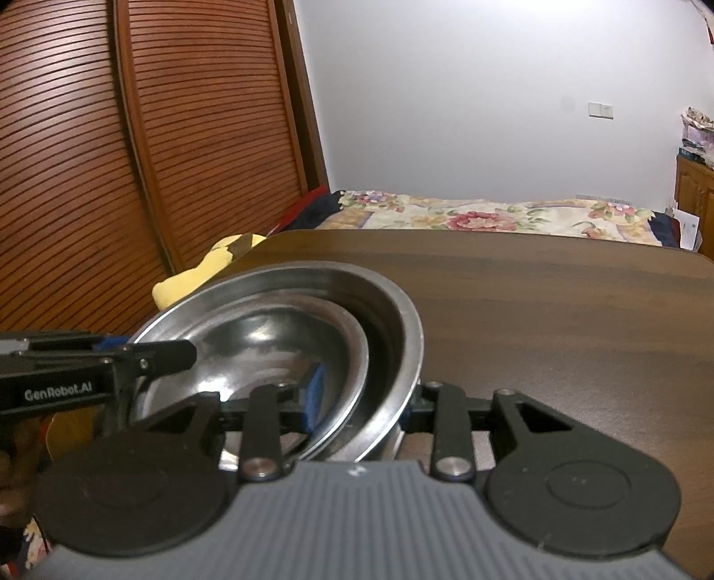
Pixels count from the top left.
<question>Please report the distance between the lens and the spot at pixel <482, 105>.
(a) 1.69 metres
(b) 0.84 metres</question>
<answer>(a)</answer>
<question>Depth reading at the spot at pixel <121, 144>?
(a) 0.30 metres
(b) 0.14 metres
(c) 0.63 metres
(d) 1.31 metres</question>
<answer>(c)</answer>
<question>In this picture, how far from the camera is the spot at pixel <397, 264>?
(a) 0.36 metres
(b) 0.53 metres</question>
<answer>(a)</answer>
